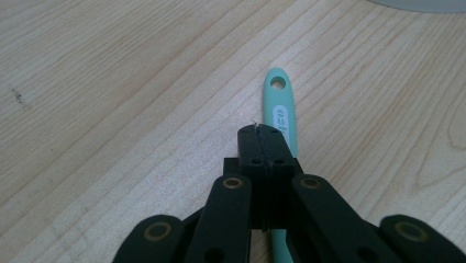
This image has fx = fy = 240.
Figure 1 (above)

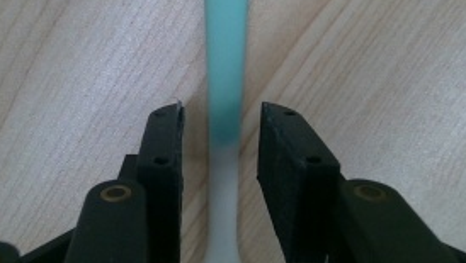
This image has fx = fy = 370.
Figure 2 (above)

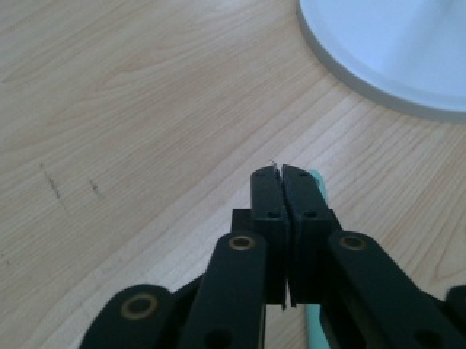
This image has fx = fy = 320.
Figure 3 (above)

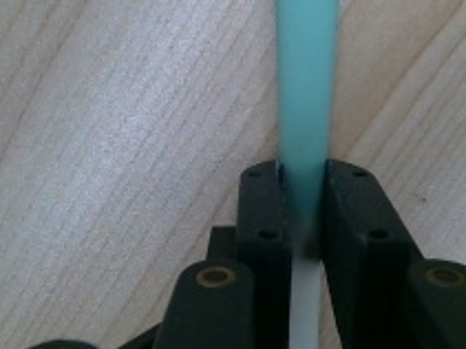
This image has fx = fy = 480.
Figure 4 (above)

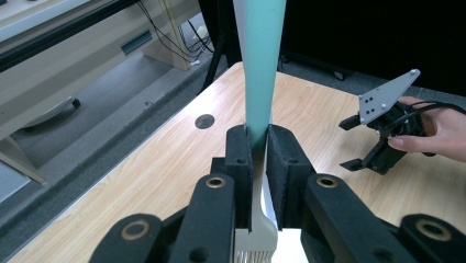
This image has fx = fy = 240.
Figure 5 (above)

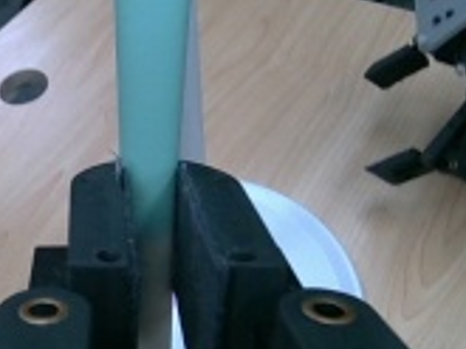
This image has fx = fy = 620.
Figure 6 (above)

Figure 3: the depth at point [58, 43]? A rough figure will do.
About 246 mm from the camera.
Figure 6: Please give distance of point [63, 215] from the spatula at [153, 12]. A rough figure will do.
It comes to 406 mm.
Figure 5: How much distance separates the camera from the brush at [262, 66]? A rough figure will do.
Close to 79 mm.
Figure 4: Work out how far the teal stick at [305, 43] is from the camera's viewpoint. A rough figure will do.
The camera is 84 mm from the teal stick at [305, 43].
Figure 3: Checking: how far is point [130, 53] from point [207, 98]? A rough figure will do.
Roughly 72 mm.
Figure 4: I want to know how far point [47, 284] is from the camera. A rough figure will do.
The camera is 116 mm from point [47, 284].
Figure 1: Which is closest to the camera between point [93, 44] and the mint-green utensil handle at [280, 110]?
The mint-green utensil handle at [280, 110] sits closer.
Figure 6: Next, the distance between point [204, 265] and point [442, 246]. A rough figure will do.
~399 mm
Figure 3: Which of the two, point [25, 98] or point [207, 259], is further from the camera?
My answer is point [25, 98].
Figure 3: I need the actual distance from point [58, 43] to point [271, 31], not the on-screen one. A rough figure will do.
Roughly 162 mm.
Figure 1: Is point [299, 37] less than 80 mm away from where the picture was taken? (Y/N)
N
